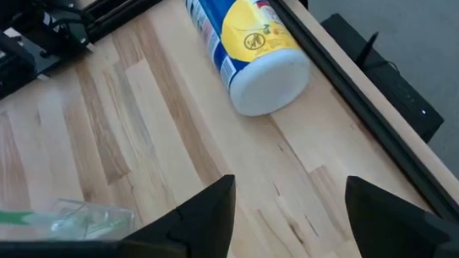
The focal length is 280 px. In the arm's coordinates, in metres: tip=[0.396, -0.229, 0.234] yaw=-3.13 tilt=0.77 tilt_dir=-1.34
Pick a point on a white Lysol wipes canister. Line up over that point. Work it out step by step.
White Lysol wipes canister: pixel (261, 62)
Where the gripper would land: (316, 231)
Offset right in the picture ≈ -0.042 m
Offset up in the picture ≈ 0.166 m
Picture right, in the arm's axes = (cos(yaw), sin(yaw)) = (cos(-3.13), sin(-3.13)) = (-1.000, -0.012)
Picture up, in the arm's axes = (-sin(yaw), cos(yaw)) = (0.012, -1.000)
Move = offset right × picture right + offset up × picture up = -0.042 × (-1.000, -0.012) + 0.166 × (0.012, -1.000) = (0.044, -0.165) m
Goal = tip + move = (0.396, -0.229) + (0.044, -0.165) = (0.440, -0.394) m
Distance to move = √(0.044² + (-0.165)²) = 0.171 m
Lined up to begin with (within 0.02 m)? 0.171 ≥ 0.02, so no
